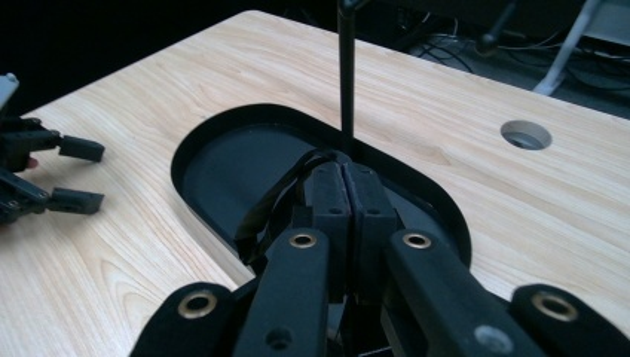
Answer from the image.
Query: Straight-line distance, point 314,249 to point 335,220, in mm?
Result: approx 12 mm
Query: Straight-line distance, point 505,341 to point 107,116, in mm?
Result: approx 503 mm
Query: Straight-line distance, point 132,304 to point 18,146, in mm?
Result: approx 198 mm
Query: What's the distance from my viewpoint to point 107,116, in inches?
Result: I'd estimate 17.0 in.
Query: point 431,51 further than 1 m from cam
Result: yes
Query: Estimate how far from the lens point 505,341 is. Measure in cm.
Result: 4.6 cm or so.
